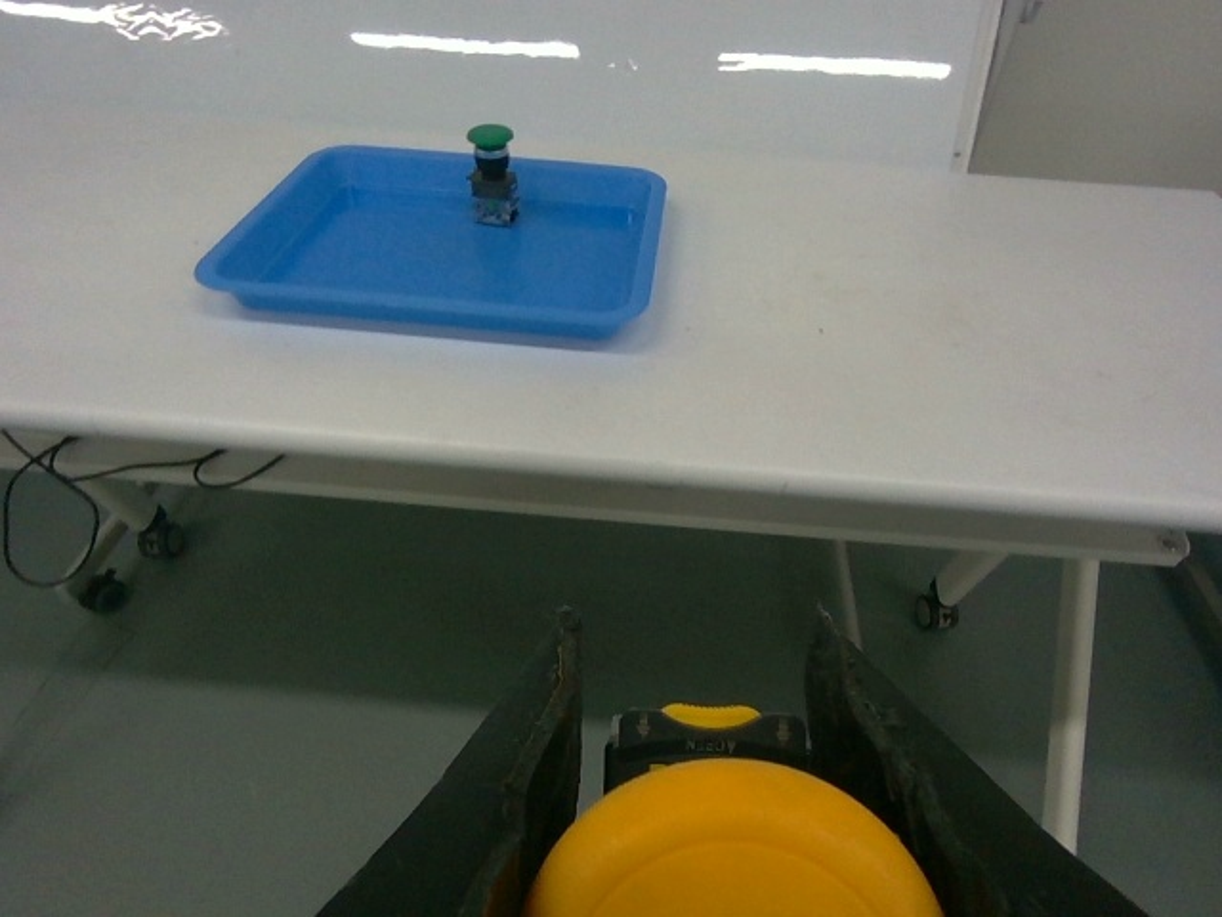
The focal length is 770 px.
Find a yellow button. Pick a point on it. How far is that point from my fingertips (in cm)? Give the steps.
Where the fingertips would meet: at (695, 645), depth ≈ 10.1 cm
Yellow button: at (728, 849), depth ≈ 6.5 cm
Ahead = object depth − fingertip depth = 6.5 − 10.1 = -3.6 cm
Right of the fingertips ≈ 0.0 cm
Down from the fingertips ≈ 0.9 cm
Straight-line distance = √(ahead² + right² + down²) = √((-3.6)² + 0.0² + 0.9²) = 3.7 cm
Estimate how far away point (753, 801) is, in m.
0.069
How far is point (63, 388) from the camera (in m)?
0.506
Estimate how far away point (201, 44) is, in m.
0.797
